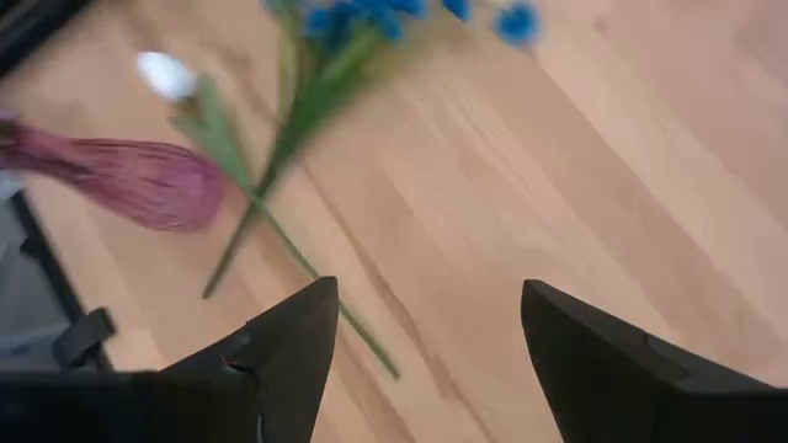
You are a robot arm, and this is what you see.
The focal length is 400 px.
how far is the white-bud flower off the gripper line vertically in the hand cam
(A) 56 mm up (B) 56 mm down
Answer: A
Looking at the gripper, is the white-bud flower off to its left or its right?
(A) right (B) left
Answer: B
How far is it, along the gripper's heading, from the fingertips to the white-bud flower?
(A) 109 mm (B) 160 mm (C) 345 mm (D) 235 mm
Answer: D
